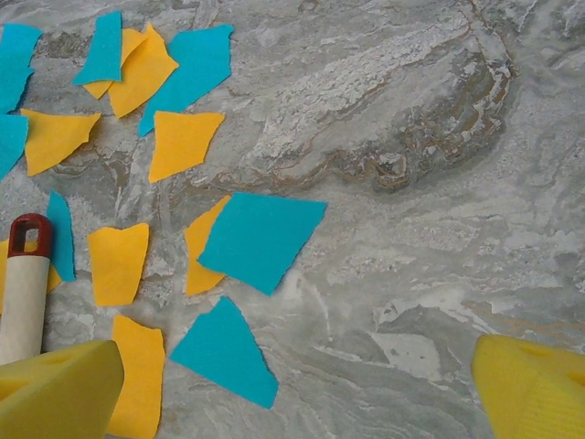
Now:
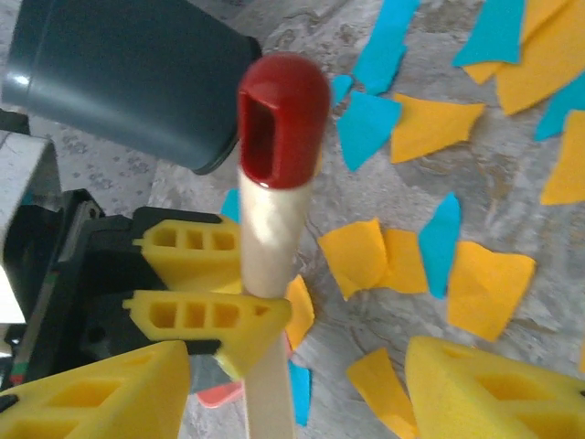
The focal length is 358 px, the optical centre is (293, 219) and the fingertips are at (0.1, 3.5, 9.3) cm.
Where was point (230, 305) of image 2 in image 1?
out of view
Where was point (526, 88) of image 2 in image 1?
[129, 99]
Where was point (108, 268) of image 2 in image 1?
out of view
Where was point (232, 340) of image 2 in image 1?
out of view
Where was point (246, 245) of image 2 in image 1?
out of view
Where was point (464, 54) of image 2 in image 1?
[82, 75]
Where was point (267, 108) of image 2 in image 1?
out of view
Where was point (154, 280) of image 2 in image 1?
out of view
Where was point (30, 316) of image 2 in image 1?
out of view
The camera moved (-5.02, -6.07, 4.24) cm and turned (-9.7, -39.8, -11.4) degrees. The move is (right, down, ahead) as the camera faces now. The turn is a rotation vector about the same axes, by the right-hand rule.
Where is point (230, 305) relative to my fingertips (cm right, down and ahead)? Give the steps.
Same point in image 1: out of view, so can't triangulate
Estimated depth ≈ 14.1 cm
Right of the camera = (x - centre x) · depth / focal length = (230 - 293) · 14.1 / 358 = -2.5 cm
Down from the camera = (y - centre y) · depth / focal length = (305 - 219) · 14.1 / 358 = 3.4 cm
From the fingertips = (right, down, depth) - fingertips = (-2.5, 3.4, 14.1) - (0.1, 3.5, 9.3) = (-2.6, -0.1, 4.8) cm
Would closing now pinch that exact spot? no
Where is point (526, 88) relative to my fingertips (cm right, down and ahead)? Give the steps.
Same point in image 1: (129, 99)
Lens distortion: small
With the camera's turn undone = (129, 99) rotated by (9.7, 39.8, 11.4) degrees = (422, 26)
Disparity in x = 422 - 526 = -104 px
Pixels from centre = 422 - 293 = 129 px
Depth = (focal length · move right - pixels from centre · move ahead) / disparity = (358 · (-5.02) - 129 · 4.24) / (-104) = (-1797.16 - 546.96) / (-104) = -2344.12 / (-104) = 22.5 cm
Right of the camera ≈ 14.8 cm
Down from the camera ≈ -8.4 cm
From the fingertips = (right, down, depth) - fingertips = (14.8, -8.4, 22.5) - (0.1, 3.5, 9.3) = (14.7, -11.9, 13.2) cm
Would closing now pinch that exact spot? no
